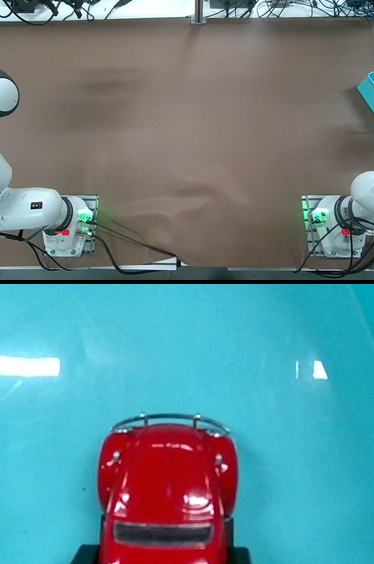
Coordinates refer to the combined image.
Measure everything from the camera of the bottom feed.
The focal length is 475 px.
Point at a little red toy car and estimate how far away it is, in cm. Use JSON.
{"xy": [164, 559], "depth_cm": 13.2}
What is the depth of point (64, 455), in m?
0.182
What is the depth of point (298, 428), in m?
0.180
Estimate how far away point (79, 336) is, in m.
0.190
